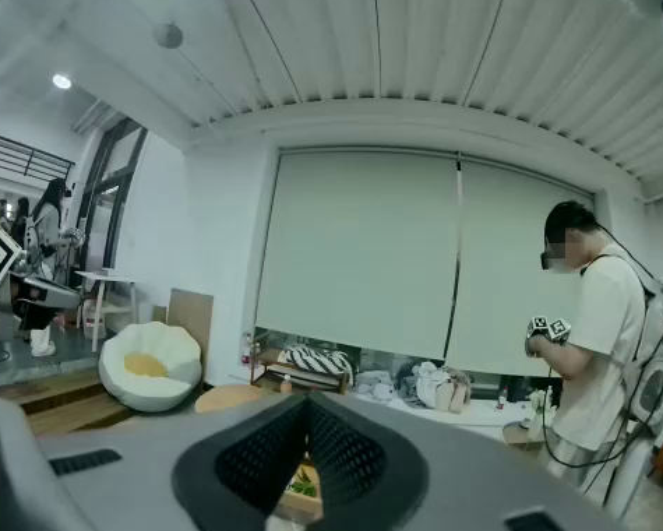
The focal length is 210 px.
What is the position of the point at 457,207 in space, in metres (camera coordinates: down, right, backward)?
(-0.506, 1.064, -1.683)

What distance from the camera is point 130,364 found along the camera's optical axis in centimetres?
118.4

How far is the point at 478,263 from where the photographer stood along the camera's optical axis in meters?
1.599

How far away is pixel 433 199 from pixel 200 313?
7.722 feet

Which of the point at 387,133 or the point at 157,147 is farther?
the point at 157,147

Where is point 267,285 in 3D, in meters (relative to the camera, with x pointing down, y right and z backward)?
(0.182, -0.595, -1.905)

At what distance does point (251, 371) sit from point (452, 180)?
224.0 cm

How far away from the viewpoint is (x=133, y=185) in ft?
7.582

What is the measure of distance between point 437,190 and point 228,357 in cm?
235.7

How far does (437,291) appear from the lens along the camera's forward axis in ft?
5.350

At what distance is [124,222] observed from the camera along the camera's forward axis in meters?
2.251

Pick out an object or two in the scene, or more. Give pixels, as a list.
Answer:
- drawer [299, 493]

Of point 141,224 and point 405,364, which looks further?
point 141,224

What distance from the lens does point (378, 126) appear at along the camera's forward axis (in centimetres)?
167.6

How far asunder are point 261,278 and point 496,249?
6.844 ft

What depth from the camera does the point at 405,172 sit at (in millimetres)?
1796

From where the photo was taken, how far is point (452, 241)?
165.7cm

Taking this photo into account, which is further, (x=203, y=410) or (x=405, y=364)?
(x=405, y=364)
